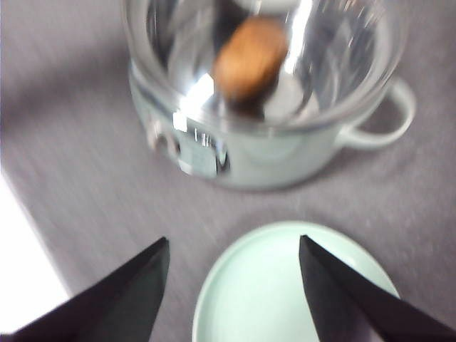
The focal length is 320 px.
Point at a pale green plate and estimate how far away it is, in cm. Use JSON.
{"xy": [252, 298], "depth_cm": 32.0}
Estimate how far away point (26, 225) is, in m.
0.34
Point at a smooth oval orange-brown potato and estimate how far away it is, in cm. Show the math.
Position in the image: (247, 62)
Edges: (223, 95), (279, 23)
Size in pixels = sqrt((279 - 223)^2 + (95 - 23)^2) = 91 px
Physical size ≈ 9.4 cm
Depth = focal length * physical size / size in pixels = 320 * 9.4 / 91 = 33.1 cm
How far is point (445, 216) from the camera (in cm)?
36.7
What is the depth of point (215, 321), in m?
0.31
